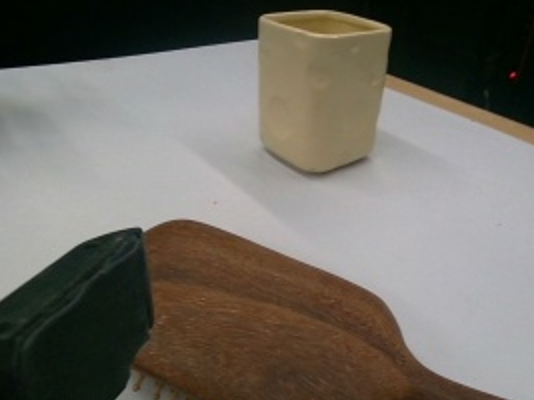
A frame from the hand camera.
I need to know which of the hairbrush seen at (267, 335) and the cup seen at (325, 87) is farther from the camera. The cup.
